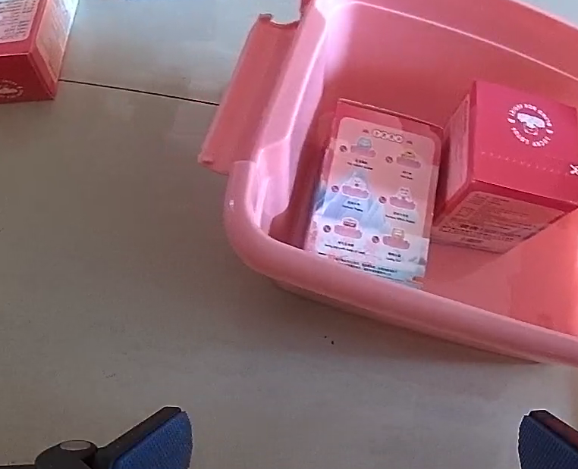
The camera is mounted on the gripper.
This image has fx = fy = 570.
The spot at x=398, y=330 — depth? A rough figure will do.
15 inches

What distance separates the spot at x=482, y=206 from the camera? A rough figure will do.
13 inches

Using depth, how far is the spot at x=482, y=206 from the spot at x=355, y=241? A rough figure will do.
3 inches

So how far away from us is the spot at x=355, y=241 in this picture? A rough figure will do.
13 inches

Tell me whether the spot at x=93, y=194 is closer to the camera than the spot at x=71, y=466. (yes/no)
no

From the camera's viewpoint, is the spot at x=558, y=343 closer in than the spot at x=311, y=12? (yes/no)
yes

What's the as-the-crow-flies distance from the spot at x=93, y=194 to the spot at x=311, y=12? A rough figure will do.
8 inches

